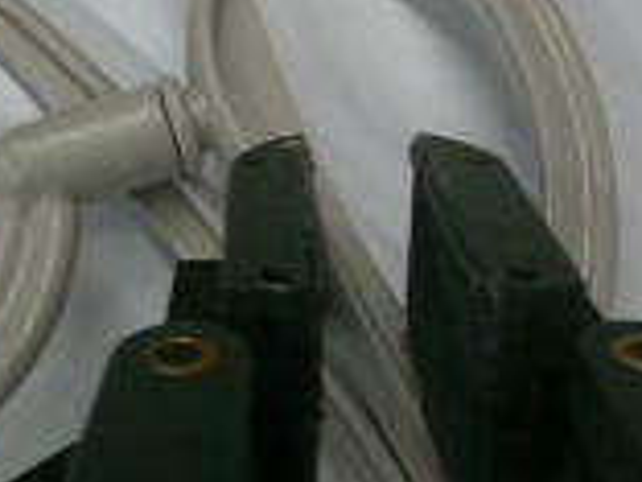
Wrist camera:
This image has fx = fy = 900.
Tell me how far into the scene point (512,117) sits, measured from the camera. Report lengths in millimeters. 129
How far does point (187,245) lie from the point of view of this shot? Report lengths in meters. 0.115
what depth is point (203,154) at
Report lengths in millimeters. 118
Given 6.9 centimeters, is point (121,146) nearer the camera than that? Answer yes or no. no
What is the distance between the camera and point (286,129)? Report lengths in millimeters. 123
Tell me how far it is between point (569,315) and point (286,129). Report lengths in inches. 2.3
